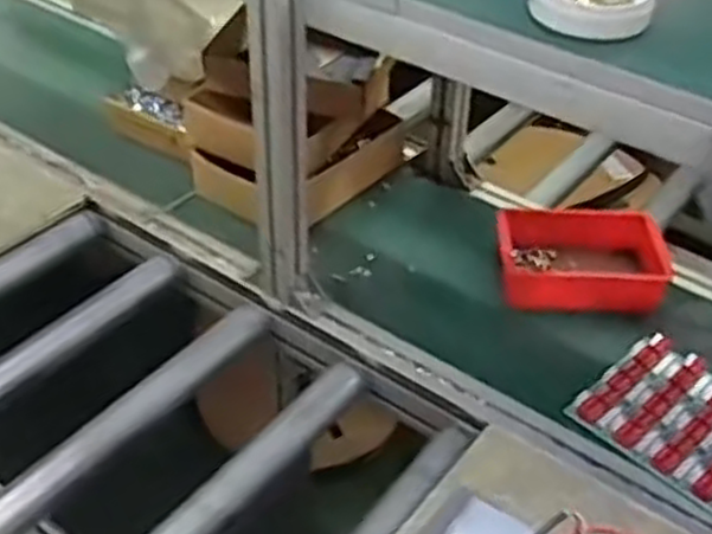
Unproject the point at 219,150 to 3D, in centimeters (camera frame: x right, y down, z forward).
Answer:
(-17.7, -15.2, 118.4)

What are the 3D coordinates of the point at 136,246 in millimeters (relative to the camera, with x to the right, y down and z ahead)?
(-285, -27, 1189)

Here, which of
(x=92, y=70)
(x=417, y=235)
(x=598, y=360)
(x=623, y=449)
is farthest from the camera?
(x=92, y=70)

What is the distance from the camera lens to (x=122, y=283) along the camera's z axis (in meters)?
1.08

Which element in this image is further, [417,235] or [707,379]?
[417,235]

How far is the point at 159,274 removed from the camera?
1.09 metres

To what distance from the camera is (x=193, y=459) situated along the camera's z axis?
170.1cm

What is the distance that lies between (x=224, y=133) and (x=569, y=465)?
60.6 cm

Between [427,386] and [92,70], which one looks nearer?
[427,386]

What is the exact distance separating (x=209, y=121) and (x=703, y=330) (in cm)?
67.3

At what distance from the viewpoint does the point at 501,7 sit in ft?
2.52

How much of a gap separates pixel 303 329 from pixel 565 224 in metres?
0.35

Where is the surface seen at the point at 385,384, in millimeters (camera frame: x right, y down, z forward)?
(34, 131, 1012)

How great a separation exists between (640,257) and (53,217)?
0.75 meters

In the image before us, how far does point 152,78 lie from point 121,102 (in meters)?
0.07

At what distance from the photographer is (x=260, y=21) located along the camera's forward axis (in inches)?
33.58

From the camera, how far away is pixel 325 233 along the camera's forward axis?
1.16 m

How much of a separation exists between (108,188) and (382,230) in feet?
1.20

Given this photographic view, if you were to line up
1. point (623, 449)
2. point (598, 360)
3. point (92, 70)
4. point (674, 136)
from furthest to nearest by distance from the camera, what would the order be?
point (92, 70) → point (598, 360) → point (623, 449) → point (674, 136)

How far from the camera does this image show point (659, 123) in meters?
0.69

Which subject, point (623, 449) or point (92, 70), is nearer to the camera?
point (623, 449)

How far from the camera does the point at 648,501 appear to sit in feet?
2.82

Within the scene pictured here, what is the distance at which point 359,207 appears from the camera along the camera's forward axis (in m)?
1.22
